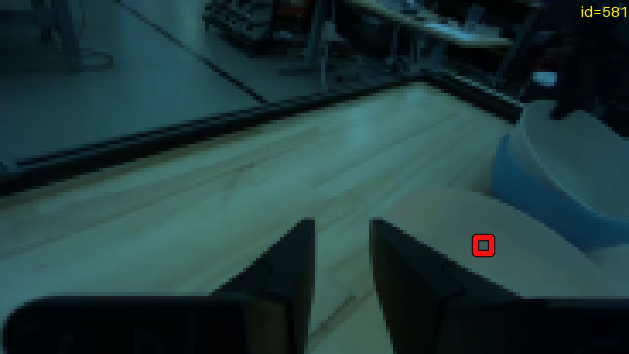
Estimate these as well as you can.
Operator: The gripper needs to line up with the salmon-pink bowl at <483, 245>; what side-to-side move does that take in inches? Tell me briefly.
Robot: 5.8 inches to the right, more or less.
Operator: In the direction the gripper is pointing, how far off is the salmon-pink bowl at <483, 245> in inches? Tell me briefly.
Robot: Roughly 6.5 inches.
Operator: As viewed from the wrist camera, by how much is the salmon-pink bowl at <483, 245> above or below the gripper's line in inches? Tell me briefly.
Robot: Looks like 4.2 inches down.
